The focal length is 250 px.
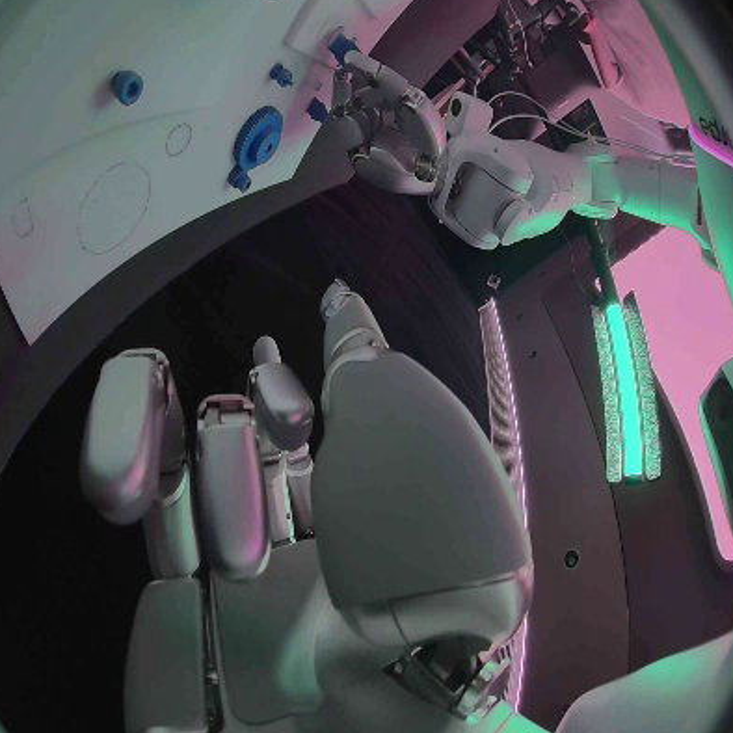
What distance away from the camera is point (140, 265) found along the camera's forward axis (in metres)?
0.18

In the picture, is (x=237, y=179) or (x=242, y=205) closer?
(x=237, y=179)

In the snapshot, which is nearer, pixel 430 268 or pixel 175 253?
pixel 175 253

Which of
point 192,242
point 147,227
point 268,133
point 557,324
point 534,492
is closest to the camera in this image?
point 147,227

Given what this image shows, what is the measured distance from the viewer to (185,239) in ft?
0.78

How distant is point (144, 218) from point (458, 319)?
2.05m

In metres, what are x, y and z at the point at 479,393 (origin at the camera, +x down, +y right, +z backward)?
(0.149, 0.834, -1.758)

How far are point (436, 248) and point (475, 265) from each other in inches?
23.69

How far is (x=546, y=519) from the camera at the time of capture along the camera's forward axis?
1017 millimetres

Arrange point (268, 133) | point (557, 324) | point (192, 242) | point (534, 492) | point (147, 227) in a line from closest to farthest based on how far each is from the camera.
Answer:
point (147, 227) → point (268, 133) → point (192, 242) → point (534, 492) → point (557, 324)

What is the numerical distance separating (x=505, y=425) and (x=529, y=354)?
549mm

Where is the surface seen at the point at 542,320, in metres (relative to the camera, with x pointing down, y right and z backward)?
(-0.323, 1.472, -1.824)

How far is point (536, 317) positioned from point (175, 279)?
2.40 meters

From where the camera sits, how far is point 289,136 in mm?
263

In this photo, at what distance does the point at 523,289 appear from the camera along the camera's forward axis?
2.26m

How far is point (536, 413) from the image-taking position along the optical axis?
4.673 feet

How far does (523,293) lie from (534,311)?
33.7 cm

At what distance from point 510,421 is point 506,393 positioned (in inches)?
8.73

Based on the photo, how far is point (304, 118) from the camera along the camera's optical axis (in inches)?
10.16

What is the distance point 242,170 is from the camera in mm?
217

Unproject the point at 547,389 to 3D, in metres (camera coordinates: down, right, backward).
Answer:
(0.103, 1.227, -1.456)

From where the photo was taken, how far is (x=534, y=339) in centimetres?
178.6
